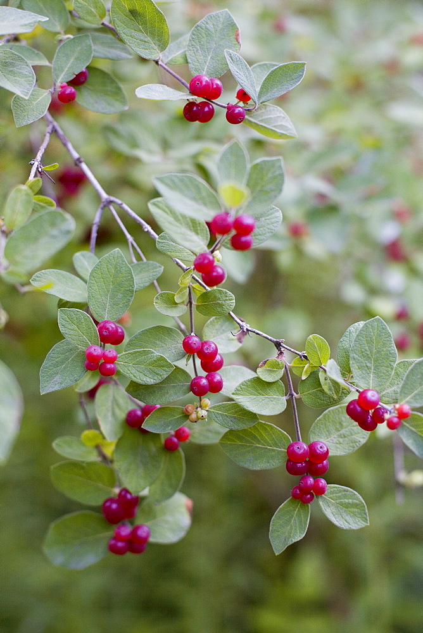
| the cluster of red berries at (377, 411) longest visible dimension | 2.3 centimeters. |
| the green leaf at (111, 287) longest visible dimension | 2.6 centimeters. |
| estimated width of the berry pair at (307, 458) | 1.5 centimeters. |
| the green leaf at (111, 287) span across | 1.7 centimeters. |
